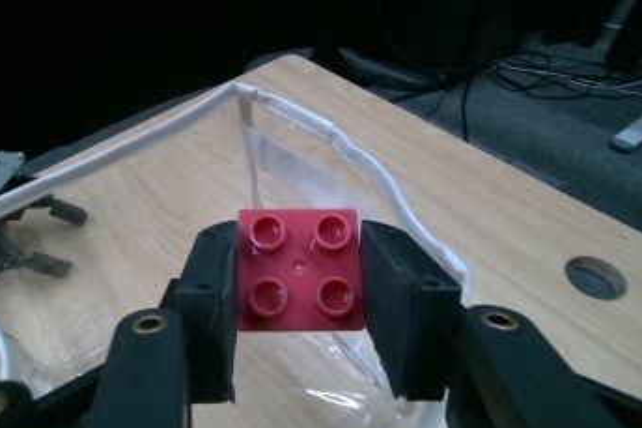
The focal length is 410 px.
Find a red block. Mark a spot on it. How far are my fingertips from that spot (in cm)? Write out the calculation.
Where the fingertips would meet: at (296, 255), depth ≈ 11.2 cm
Red block: at (299, 258), depth ≈ 10.9 cm
Forward = object depth − fingertip depth = 10.9 − 11.2 = -0.3 cm
Right of the fingertips ≈ 0.1 cm
Down from the fingertips ≈ 0.1 cm
Total distance = √(forward² + right² + down²) = √((-0.3)² + 0.1² + 0.1²) = 0.3 cm
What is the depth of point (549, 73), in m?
1.726
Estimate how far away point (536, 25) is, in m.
1.884
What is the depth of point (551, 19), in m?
1.878
